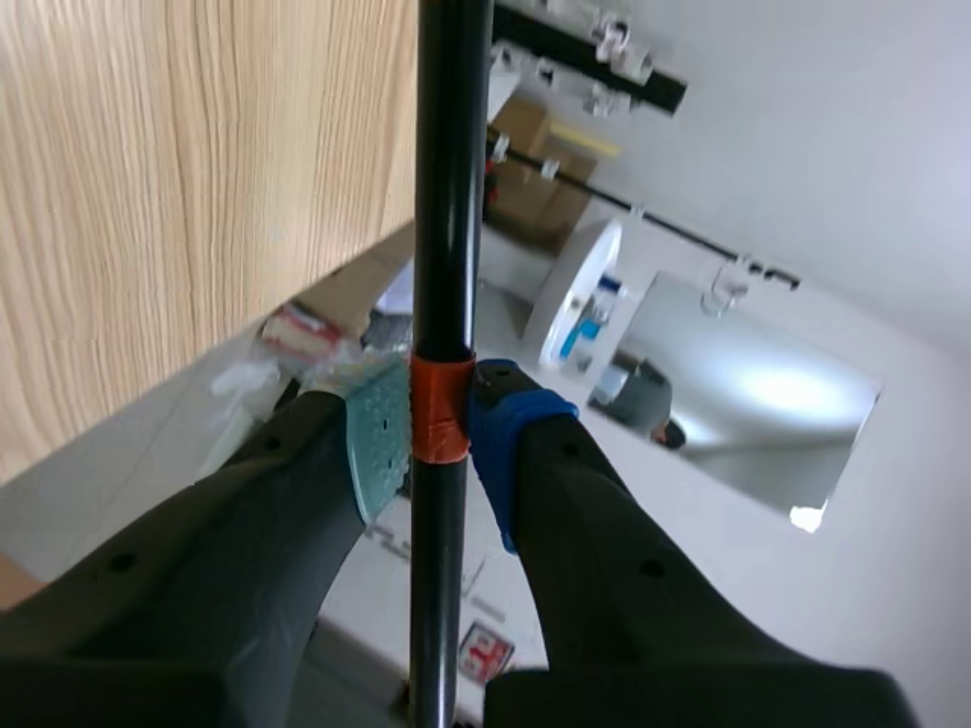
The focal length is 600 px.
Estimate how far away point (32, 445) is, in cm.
22.8
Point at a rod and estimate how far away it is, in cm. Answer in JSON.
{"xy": [449, 197], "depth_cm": 10.2}
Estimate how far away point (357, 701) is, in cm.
388.2
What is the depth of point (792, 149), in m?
1.64
